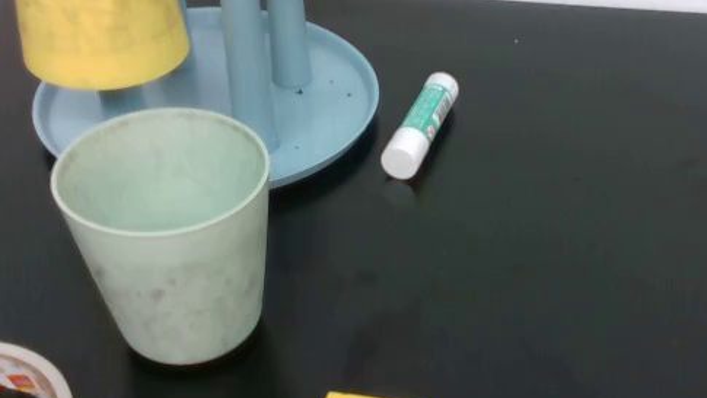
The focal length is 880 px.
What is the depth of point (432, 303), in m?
0.384
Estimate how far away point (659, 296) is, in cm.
39.6
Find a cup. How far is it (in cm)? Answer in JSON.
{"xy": [161, 190], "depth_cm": 35.2}
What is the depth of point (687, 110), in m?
0.511
